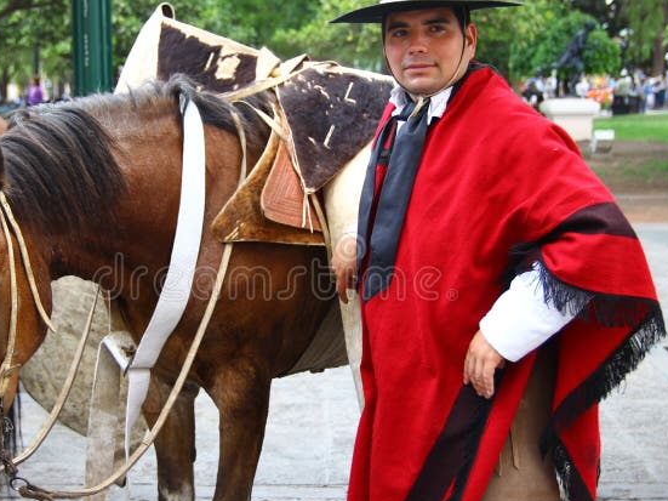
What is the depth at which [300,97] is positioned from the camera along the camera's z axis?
2902 mm

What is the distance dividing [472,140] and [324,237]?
80 cm

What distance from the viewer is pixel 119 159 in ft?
8.25

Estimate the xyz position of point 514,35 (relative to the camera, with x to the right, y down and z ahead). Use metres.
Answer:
(4.02, -4.79, 20.70)

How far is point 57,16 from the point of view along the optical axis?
2008 cm

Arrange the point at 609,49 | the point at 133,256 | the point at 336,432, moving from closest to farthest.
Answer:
the point at 133,256, the point at 336,432, the point at 609,49

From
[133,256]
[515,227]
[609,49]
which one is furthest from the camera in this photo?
[609,49]

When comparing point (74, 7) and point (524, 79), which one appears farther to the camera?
point (524, 79)

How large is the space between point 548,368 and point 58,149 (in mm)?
1378

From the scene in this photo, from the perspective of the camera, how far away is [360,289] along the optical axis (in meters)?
2.43

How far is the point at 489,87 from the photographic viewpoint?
7.10 feet

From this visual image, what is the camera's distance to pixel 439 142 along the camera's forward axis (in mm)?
2148

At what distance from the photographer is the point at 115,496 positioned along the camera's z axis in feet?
14.5

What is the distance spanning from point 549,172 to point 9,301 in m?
1.31

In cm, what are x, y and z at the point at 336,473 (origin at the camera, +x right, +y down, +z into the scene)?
(1, 115, 468)

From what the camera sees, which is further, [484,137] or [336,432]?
[336,432]

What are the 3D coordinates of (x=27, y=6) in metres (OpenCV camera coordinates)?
(-3.60, -2.87, 10.53)

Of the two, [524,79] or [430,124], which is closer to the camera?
[430,124]

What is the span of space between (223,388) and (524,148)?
122 centimetres

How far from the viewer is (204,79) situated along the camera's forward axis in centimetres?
318

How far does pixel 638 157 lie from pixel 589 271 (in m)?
17.9

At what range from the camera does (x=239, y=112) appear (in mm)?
2842

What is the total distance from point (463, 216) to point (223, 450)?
1184 mm
